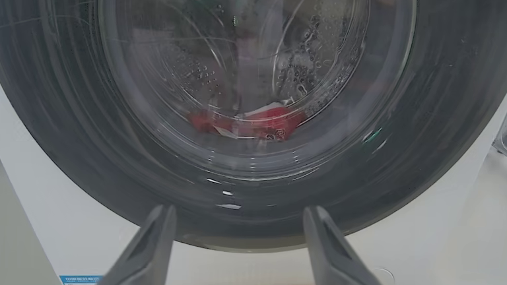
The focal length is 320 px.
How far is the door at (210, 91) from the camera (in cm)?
29.5
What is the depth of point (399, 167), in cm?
34.5
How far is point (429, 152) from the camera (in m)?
0.332
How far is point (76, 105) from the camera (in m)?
0.313
